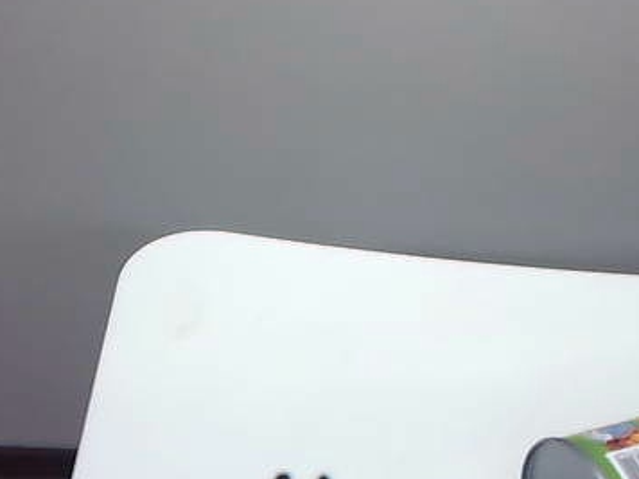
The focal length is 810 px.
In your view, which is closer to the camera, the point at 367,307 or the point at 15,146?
the point at 367,307

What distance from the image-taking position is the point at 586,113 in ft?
2.60

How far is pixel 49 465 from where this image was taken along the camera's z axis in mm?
1120

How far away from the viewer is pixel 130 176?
0.84m

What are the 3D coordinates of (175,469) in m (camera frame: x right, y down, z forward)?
(-0.061, 0.098, 0.364)

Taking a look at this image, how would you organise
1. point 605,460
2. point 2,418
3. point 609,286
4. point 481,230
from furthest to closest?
point 2,418 → point 481,230 → point 609,286 → point 605,460

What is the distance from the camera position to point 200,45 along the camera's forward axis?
2.444 feet

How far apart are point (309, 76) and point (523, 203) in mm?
277

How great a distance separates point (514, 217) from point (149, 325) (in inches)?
21.44

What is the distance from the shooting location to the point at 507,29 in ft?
2.41

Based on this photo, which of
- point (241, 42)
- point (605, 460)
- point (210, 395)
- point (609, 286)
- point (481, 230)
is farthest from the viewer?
point (481, 230)

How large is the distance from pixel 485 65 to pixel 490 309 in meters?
0.36

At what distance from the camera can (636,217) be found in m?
0.88

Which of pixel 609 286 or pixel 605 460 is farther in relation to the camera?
pixel 609 286

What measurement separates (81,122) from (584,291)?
1.690 feet

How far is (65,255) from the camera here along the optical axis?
903 millimetres

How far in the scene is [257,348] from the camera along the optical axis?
42.6 cm

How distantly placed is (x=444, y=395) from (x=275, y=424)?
87 millimetres

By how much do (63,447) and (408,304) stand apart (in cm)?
78.3

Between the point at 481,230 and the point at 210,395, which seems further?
the point at 481,230

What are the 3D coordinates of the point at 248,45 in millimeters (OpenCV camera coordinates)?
(-65, -178, 745)

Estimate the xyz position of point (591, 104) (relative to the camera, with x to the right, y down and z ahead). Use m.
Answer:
(0.270, -0.134, 0.787)

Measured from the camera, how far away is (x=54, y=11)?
0.73 meters
